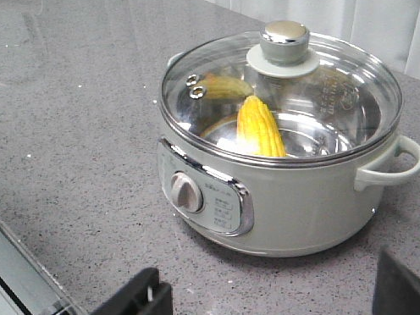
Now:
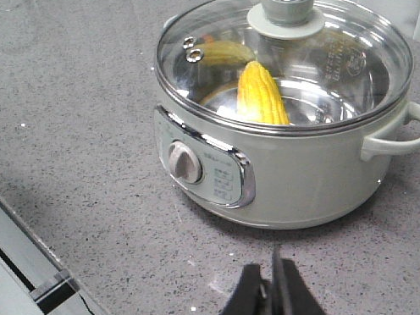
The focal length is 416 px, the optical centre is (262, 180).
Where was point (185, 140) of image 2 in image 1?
[187, 172]
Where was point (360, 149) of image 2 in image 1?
[353, 180]
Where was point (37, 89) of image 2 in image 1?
[43, 121]
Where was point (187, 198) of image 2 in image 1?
[188, 227]
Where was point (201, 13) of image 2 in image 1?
[203, 52]
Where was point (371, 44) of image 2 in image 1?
[363, 81]
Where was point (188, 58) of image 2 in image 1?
[191, 95]
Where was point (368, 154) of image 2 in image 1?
[361, 185]
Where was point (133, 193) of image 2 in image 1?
[135, 222]
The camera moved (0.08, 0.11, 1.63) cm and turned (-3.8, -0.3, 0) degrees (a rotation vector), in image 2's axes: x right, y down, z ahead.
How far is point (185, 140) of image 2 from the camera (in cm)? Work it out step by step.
Same point in image 1: (187, 172)
Lens distortion: small
Corrected for the turn = (187, 172) rotated by (3.8, 0.3, 0) degrees = (189, 144)
Disparity in x = 189 - 185 = 4 px, too small to triangulate
Estimated depth ≈ 34.8 cm
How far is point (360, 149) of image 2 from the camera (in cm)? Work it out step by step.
Same point in image 1: (353, 180)
Lens distortion: small
Corrected for the turn = (353, 180) rotated by (3.8, 0.3, 0) degrees = (355, 152)
Disparity in x = 355 - 360 = -5 px, too small to triangulate
Estimated depth ≈ 34.2 cm
